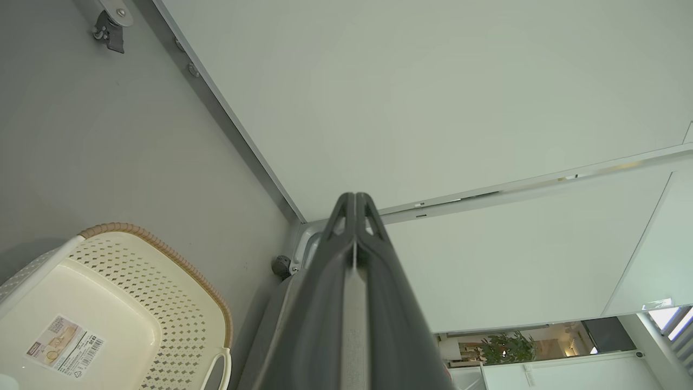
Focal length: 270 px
Which is closer: the leafy plant located at [507, 346], point [417, 46]? Use a full sentence. Depth-wise, of the leafy plant located at [507, 346] and point [417, 46], the nearer is point [417, 46].
Between point [469, 338] and the leafy plant located at [507, 346], what's the distance (cm)? Roughly is fine. Use a full sentence. The vector from point [469, 338] to the leafy plant located at [507, 346] has a length of 57 cm.
Work out how far point [619, 356] is from the camera's viewpoint. Report lengths in cm. Roughly is fine. Use a full sentence. Looking through the camera, point [619, 356] is about 301 cm away.
Compute the depth of point [469, 338] in camera coordinates. Report lengths in cm. Roughly is fine. Use a full sentence. The depth of point [469, 338] is 446 cm.
From the camera, how far is point [386, 162] (cm)? Roughly is fine. Use a full sentence. The estimated depth of point [386, 162] from the camera is 77 cm.
what's the real distance point [619, 356] to point [417, 46]
Report lengths in cm. Roughly is fine. Use a full sentence. The straight-line distance between point [619, 356] and point [417, 46] is 466 cm.
